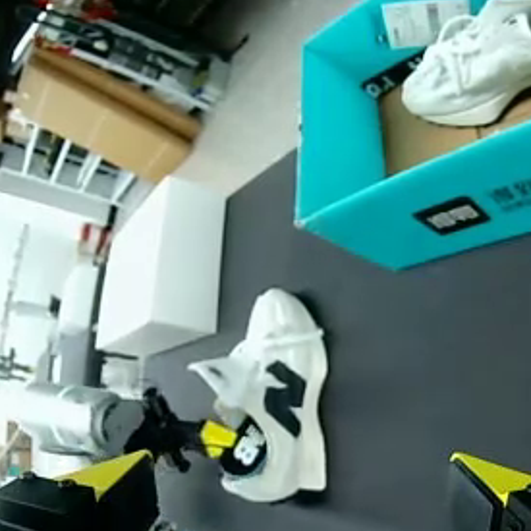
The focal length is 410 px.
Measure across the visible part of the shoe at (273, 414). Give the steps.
True span ≈ 22.9 cm
Endpoints: (248, 324), (296, 491)
Apparent span = √((296 − 248)² + (491 − 324)²) = 174 px
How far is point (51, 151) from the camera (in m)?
4.026
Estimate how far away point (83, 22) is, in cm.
233.9
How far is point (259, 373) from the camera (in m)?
0.492
